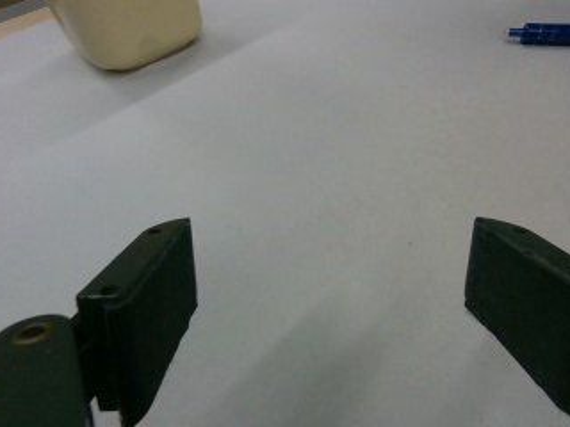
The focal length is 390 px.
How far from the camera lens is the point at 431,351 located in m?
0.131

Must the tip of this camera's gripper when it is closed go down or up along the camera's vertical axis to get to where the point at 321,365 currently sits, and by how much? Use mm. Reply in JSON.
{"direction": "down", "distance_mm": 45}

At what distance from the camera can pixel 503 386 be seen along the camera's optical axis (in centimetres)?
12.1

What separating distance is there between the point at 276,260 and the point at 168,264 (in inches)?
3.23

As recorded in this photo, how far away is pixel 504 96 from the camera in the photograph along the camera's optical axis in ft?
0.709

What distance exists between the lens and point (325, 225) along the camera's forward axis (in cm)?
17.0

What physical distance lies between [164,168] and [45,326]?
14.6 cm

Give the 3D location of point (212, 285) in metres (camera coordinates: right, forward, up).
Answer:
(-0.029, 0.156, -0.029)

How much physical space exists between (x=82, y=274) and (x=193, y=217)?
0.051 m

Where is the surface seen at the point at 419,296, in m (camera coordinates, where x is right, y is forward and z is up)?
(0.051, 0.144, -0.031)

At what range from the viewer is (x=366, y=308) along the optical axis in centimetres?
14.3

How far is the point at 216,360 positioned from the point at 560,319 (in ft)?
0.348

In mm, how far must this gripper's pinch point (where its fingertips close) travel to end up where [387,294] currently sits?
48

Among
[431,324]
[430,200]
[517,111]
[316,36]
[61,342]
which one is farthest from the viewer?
[316,36]

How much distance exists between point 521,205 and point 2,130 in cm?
28.8

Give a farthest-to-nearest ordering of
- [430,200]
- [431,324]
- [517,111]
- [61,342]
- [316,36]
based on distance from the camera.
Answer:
[316,36] → [517,111] → [430,200] → [431,324] → [61,342]

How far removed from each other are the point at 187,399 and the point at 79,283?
71 mm

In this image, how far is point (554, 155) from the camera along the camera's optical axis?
0.184m

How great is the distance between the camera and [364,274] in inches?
6.00

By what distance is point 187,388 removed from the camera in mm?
132

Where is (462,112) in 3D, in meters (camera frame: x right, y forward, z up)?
(0.099, 0.211, 0.056)

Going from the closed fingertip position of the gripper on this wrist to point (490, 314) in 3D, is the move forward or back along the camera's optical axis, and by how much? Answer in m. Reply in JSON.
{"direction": "back", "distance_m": 0.025}

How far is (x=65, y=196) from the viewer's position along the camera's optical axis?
0.197 m

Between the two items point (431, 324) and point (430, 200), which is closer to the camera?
point (431, 324)

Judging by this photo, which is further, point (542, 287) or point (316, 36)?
point (316, 36)

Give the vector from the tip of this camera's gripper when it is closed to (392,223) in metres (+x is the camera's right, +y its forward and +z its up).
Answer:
(0.033, 0.054, 0.003)

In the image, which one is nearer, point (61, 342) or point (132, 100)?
point (61, 342)
